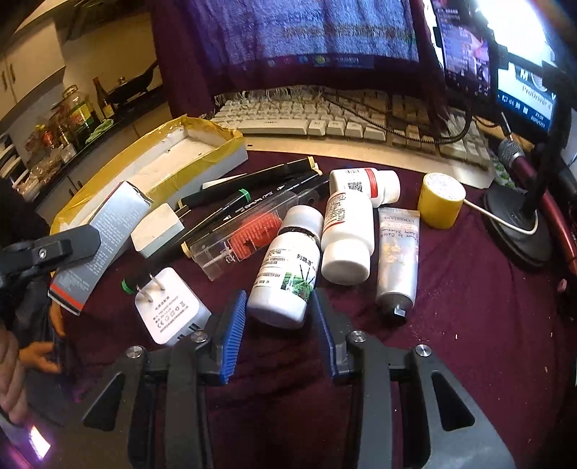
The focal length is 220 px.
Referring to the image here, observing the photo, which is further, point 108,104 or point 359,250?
point 108,104

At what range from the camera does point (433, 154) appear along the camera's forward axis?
8.02 inches

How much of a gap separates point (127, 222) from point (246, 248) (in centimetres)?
8.6

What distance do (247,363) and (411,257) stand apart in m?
0.121

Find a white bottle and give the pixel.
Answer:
(287, 269)

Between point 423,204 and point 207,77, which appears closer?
point 423,204

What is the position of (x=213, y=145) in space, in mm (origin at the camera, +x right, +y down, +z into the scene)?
(-96, -137, 302)

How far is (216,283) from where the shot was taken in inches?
6.27

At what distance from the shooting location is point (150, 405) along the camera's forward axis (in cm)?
4.8

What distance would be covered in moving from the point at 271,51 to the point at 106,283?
0.382m

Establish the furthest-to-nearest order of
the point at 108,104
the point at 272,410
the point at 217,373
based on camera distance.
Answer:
the point at 108,104 → the point at 272,410 → the point at 217,373

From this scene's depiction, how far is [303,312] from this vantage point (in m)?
0.110

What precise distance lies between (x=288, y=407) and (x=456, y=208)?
0.180m

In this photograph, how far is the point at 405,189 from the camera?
0.186m

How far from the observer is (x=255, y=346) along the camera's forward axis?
124 millimetres

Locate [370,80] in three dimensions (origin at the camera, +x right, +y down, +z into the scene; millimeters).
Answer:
(138, -234, 250)

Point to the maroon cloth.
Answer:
[469,325]

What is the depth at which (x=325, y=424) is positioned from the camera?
0.280 ft

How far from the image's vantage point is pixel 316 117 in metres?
0.263
